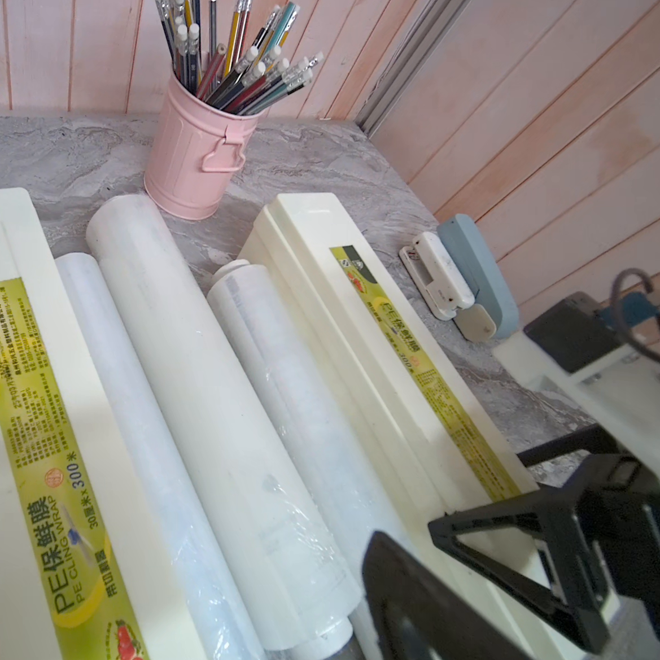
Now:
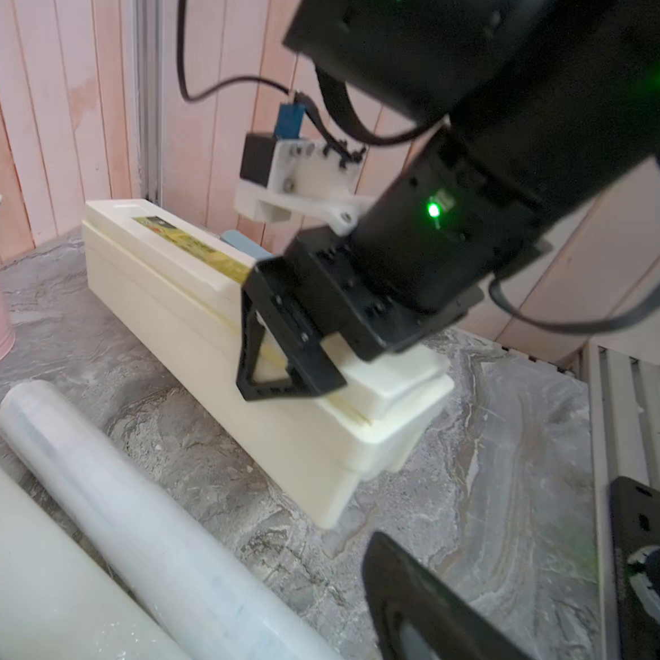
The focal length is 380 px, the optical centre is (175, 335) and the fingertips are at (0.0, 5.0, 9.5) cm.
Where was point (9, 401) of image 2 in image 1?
[230, 274]
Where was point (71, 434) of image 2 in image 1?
[283, 339]
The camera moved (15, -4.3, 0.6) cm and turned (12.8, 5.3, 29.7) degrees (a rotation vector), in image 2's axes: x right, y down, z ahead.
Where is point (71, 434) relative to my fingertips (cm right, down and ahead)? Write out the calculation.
In image 1: (283, 339)
Lens distortion: small
With the camera's turn undone = (283, 339) rotated by (-12.8, -5.3, -29.7) degrees = (258, 375)
Disparity in x = 258 − 71 = 187 px
Pixels from centre = 258 − 175 = 83 px
Depth = (focal length × move right − pixels from centre × move ahead) / disparity = (380 × 15 − 83 × 0.6) / 187 = (5700 − 49.8) / 187 = 5650.2 / 187 = 30.2 cm
Right of the camera ≈ -8.2 cm
Down from the camera ≈ 7.3 cm
From the fingertips = (right, down, depth) − fingertips = (-8.2, 7.3, 30.2) − (0.0, 5.0, 9.5) = (-8.2, 2.3, 20.7) cm
Would closing now pinch that exact spot? no
